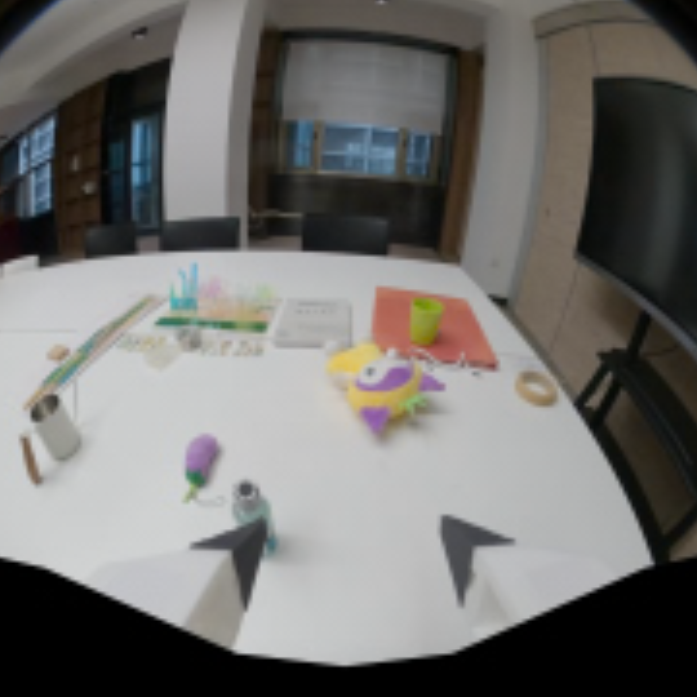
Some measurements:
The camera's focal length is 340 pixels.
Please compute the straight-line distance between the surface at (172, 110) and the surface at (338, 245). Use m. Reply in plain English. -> distance from the surface at (172, 110) to the surface at (338, 245) is roughly 2.18 meters
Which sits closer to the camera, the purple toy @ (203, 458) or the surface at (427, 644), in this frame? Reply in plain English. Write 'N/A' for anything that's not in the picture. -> From the camera's viewpoint, the closer of the purple toy @ (203, 458) and the surface at (427, 644) is the surface at (427, 644).
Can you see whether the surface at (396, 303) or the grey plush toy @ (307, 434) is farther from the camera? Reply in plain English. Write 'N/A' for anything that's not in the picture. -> N/A
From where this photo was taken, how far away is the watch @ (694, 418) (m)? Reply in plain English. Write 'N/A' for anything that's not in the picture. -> N/A
